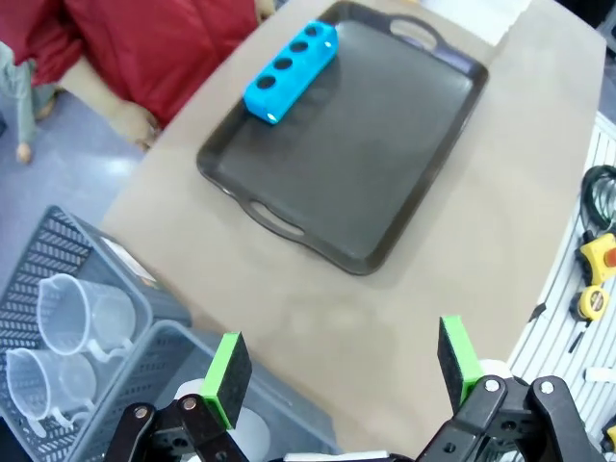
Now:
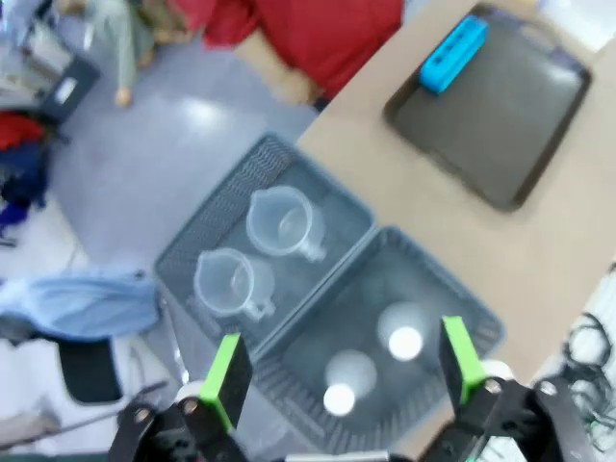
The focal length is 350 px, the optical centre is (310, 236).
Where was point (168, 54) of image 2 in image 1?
[67, 104]
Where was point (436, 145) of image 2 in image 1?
[267, 196]
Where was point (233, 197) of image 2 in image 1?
[38, 282]
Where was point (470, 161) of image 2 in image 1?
[312, 211]
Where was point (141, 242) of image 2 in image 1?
hidden
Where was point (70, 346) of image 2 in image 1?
out of view
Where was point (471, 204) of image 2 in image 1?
[315, 270]
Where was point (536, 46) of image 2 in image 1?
[412, 48]
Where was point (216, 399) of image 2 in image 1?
on the gripper
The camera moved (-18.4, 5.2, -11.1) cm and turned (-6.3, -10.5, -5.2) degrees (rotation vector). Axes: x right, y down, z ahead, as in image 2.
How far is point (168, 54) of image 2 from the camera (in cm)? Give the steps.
Same point in image 1: (67, 104)
Lens distortion: too large to triangulate
Depth by eye ≈ 195.5 cm
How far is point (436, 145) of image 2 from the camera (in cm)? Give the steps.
Same point in image 1: (267, 196)
Lens distortion: too large to triangulate
Depth by eye ≈ 56.4 cm
